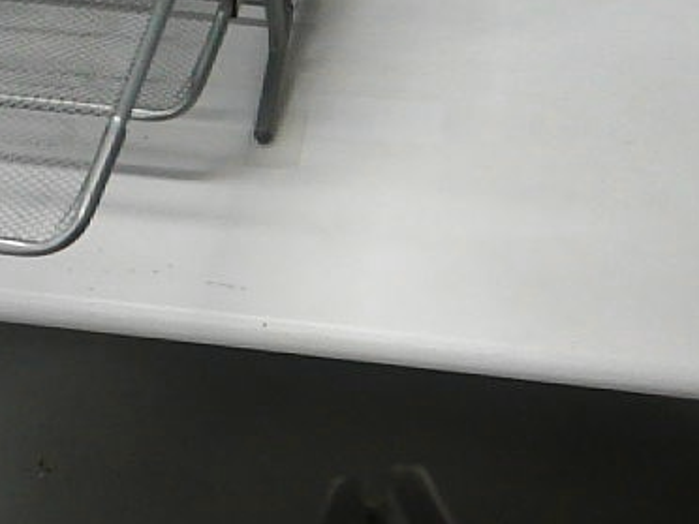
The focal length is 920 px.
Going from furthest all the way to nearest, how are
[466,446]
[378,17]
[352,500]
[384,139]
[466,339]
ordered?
1. [466,446]
2. [378,17]
3. [384,139]
4. [466,339]
5. [352,500]

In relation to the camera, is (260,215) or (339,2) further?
(339,2)

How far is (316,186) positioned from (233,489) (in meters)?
0.782

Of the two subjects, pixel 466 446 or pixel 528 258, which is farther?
pixel 466 446

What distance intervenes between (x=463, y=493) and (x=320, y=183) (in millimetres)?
754

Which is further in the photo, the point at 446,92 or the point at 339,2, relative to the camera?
the point at 339,2

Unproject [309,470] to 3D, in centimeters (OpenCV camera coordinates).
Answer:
(-5.2, 26.9, 118.6)

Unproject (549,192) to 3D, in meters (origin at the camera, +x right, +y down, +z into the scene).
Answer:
(0.104, -0.036, 0.481)

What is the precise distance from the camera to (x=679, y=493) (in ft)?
3.699

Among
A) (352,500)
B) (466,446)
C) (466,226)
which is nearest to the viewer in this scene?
(352,500)

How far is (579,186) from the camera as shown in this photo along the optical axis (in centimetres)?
48.1

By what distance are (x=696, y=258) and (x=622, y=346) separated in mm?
64

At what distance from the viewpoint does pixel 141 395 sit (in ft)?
4.122

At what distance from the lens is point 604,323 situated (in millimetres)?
438

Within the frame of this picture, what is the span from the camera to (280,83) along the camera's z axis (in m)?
0.524

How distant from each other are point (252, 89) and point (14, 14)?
15.7 centimetres

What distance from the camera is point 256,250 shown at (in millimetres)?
470

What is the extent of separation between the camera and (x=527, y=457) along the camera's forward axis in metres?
1.163

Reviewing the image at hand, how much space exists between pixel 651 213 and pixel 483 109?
0.353 ft

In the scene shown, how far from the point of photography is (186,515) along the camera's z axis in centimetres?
117.5

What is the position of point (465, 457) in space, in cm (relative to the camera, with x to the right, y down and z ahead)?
(14.7, 24.9, 116.9)

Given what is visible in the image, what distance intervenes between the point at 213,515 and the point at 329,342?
798 mm

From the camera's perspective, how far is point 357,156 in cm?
49.9
